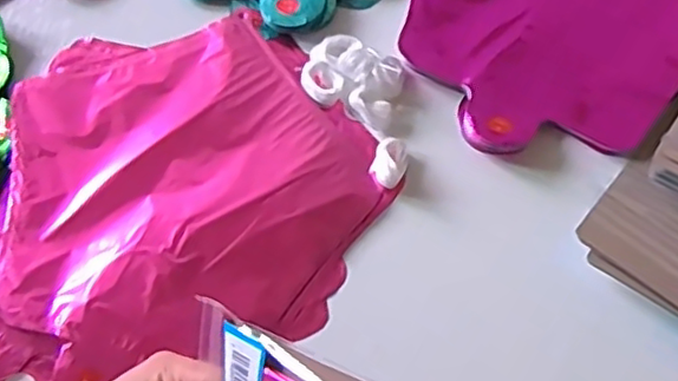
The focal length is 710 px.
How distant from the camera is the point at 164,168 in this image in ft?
1.474

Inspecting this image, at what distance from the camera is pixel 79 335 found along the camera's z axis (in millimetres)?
402

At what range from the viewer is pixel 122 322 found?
1.327 ft

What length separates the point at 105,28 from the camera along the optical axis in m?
0.502

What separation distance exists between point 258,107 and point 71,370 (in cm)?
20.1

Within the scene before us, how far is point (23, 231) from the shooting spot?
43.0 centimetres

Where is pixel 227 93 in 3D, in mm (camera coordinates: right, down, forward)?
(-74, -64, 471)

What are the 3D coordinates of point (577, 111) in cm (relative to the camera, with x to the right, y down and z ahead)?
(15.1, -5.0, 46.9)

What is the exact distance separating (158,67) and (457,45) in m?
0.203

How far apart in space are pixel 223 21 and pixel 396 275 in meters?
0.213

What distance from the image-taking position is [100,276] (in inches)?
16.42

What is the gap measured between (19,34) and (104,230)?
0.170 m

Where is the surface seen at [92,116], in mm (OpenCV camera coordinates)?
(-163, -49, 463)

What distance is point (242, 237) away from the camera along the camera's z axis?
16.90 inches

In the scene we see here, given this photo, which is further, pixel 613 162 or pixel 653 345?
pixel 613 162

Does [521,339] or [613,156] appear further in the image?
[613,156]

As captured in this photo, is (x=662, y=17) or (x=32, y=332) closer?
(x=32, y=332)

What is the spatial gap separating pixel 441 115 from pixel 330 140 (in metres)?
0.076

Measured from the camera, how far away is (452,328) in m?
0.424

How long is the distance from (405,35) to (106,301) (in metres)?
0.263

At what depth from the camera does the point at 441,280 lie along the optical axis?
43.1 cm
